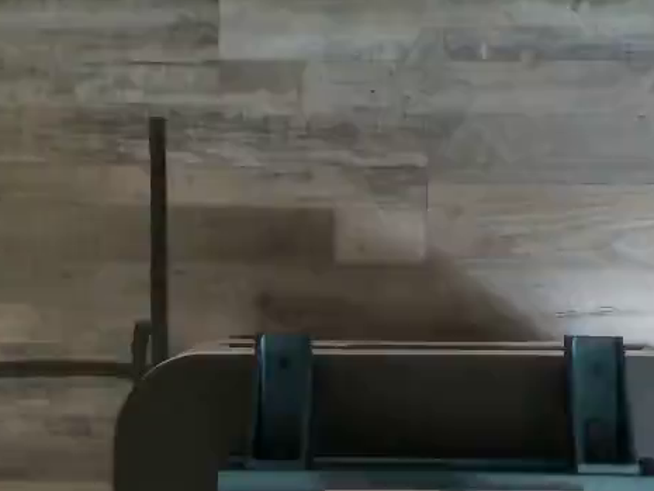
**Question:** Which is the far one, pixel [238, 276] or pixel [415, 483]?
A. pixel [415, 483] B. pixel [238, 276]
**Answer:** B

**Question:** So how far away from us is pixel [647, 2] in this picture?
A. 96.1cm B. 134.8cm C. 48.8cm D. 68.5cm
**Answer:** A

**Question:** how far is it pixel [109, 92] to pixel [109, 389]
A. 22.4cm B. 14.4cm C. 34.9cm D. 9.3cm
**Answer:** C

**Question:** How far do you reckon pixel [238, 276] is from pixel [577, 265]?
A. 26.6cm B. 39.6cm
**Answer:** B

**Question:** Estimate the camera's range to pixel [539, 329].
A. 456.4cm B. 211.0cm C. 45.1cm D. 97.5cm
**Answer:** D

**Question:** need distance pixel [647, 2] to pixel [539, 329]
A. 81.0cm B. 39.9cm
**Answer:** B

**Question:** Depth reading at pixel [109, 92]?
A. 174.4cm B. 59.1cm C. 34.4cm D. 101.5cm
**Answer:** D

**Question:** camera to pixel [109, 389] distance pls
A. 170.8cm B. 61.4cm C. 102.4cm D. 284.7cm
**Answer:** C

